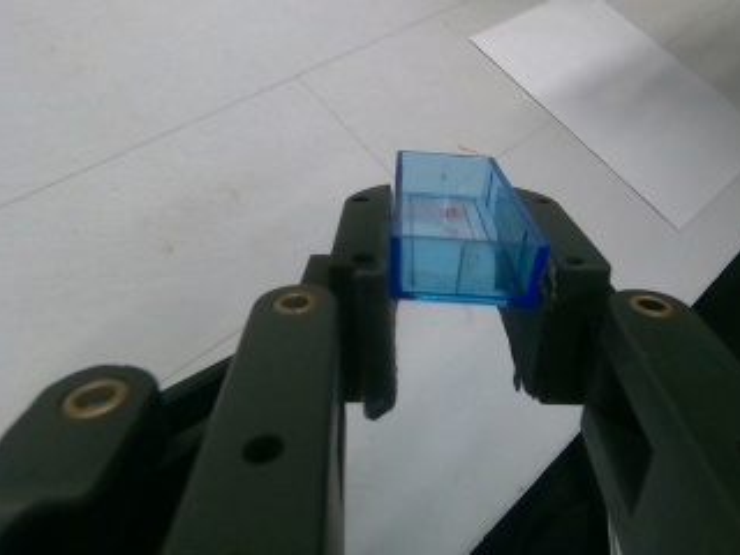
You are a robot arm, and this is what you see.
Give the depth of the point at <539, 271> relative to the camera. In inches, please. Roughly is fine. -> roughly 4 inches
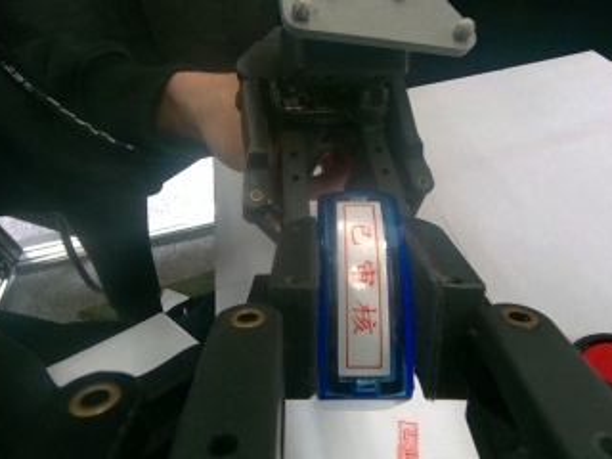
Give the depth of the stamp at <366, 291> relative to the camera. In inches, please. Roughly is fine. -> roughly 3 inches
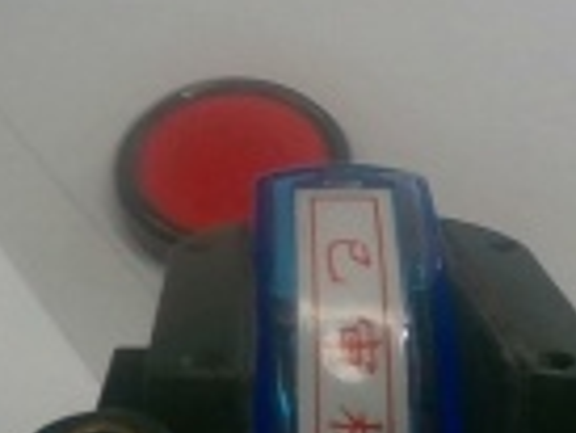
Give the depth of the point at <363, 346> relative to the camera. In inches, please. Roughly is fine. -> roughly 3 inches
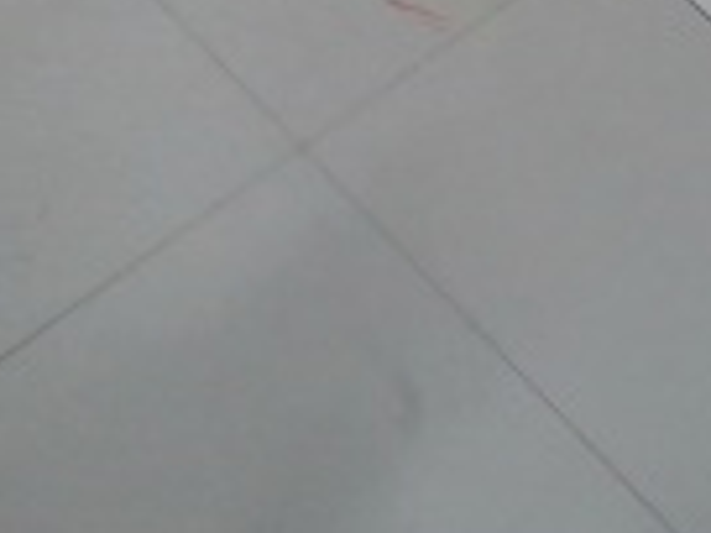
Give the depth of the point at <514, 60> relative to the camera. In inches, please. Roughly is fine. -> roughly 9 inches
